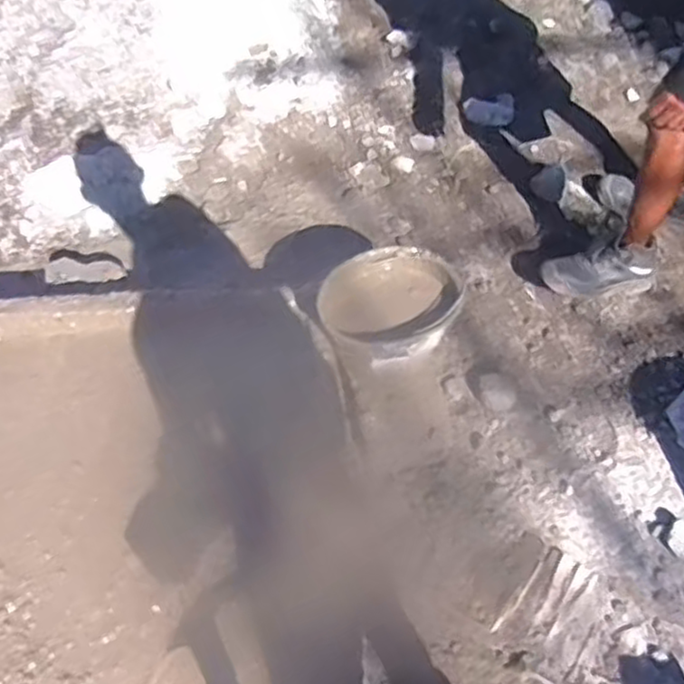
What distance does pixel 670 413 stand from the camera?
175.8 cm

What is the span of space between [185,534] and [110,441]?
26.1 cm

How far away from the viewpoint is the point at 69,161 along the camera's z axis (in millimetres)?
2136

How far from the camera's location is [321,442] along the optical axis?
157.9cm

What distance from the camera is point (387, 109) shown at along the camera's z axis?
2.343m

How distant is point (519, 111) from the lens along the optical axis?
7.720 ft

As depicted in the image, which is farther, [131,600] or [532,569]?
[532,569]

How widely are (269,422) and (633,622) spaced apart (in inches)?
35.20

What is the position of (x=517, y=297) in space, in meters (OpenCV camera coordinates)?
(0.484, -0.122, 1.938)

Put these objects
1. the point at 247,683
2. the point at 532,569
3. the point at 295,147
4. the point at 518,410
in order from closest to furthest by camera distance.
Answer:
1. the point at 247,683
2. the point at 532,569
3. the point at 518,410
4. the point at 295,147

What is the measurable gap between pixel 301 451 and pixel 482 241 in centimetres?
87.7

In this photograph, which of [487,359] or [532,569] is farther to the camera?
[487,359]

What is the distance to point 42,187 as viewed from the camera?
2142mm

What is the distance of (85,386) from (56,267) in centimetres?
45.4

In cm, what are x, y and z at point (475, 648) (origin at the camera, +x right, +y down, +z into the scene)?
(28.0, 64.0, 145.1)

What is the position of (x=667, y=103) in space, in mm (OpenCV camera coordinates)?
(589, -430, 1274)

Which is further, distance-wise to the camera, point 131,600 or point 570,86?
point 570,86

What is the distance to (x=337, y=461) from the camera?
5.164 feet

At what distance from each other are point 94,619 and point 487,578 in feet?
2.655

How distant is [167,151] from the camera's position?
220.5 centimetres

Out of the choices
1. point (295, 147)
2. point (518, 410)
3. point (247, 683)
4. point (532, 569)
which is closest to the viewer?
point (247, 683)

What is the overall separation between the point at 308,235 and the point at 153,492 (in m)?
0.889

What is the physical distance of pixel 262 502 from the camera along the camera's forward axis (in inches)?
58.93
